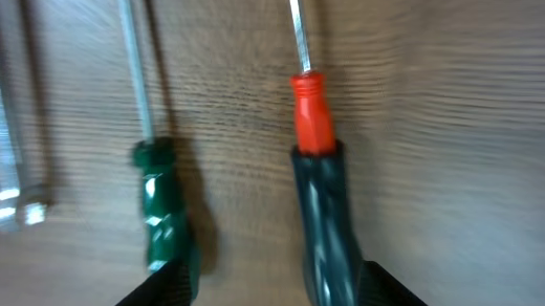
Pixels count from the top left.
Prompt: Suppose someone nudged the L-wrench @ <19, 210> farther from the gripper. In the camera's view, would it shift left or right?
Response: left

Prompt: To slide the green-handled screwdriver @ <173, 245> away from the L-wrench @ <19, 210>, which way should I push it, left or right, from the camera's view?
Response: right

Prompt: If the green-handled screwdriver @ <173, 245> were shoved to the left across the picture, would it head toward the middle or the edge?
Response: the edge

